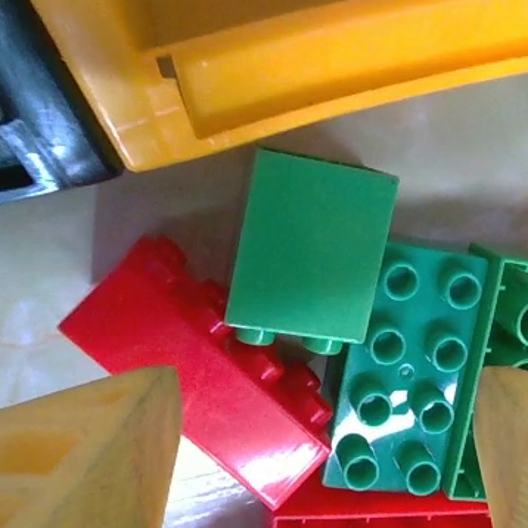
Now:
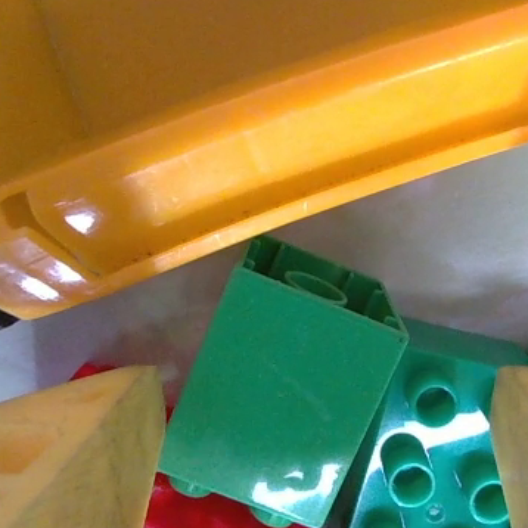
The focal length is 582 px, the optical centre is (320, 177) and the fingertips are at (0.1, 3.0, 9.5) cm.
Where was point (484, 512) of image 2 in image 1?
[444, 364]
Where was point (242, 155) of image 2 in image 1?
[321, 51]
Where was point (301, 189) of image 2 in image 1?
[351, 89]
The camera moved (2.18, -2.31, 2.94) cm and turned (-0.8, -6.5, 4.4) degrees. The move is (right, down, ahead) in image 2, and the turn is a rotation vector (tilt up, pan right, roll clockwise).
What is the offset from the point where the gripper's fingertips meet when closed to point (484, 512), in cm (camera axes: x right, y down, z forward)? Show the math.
In image 1: (444, 364)
Lens distortion: small
Corrected for the turn = (444, 364) rotated by (0.8, 6.5, -4.4) degrees = (529, 348)
Shift in y = 348 - 512 = -164 px
Pixels from centre = 348 - 177 = 171 px
Depth = (focal length * move down - pixels from centre * move ahead) / shift = (582 * (-2.31) - 171 * 2.94) / (-164) = (-1344.42 - 502.74) / (-164) = -1847.16 / (-164) = 11.3 cm
Right of the camera = (x - centre x) * depth / focal length = (484 - 320) * 11.3 / 582 = 3.2 cm
Down from the camera = (y - centre y) * depth / focal length = (512 - 177) * 11.3 / 582 = 6.5 cm
Offset = (right, down, depth) - fingertips = (3.2, 6.5, 11.3) - (0.1, 3.0, 9.5) = (3.1, 3.5, 1.8) cm
Would closing now pinch that exact spot? no
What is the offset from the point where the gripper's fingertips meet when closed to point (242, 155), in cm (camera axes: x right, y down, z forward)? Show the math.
In image 1: (321, 51)
Lens distortion: small
Corrected for the turn = (321, 51) rotated by (0.8, 6.5, -4.4) degrees = (377, 39)
Shift in x = 377 - 242 = 135 px
Pixels from centre = 377 - 320 = 57 px
Depth = (focal length * move right - pixels from centre * move ahead) / shift = (582 * 2.18 - 57 * 2.94) / 135 = (1268.76 - 167.58) / 135 = 1101.18 / 135 = 8.2 cm
Right of the camera = (x - centre x) * depth / focal length = (242 - 320) * 8.2 / 582 = -1.1 cm
Down from the camera = (y - centre y) * depth / focal length = (155 - 177) * 8.2 / 582 = -0.3 cm
Offset = (right, down, depth) - fingertips = (-1.1, -0.3, 8.2) - (0.1, 3.0, 9.5) = (-1.2, -3.3, -1.3) cm
Would closing now pinch that exact spot? no
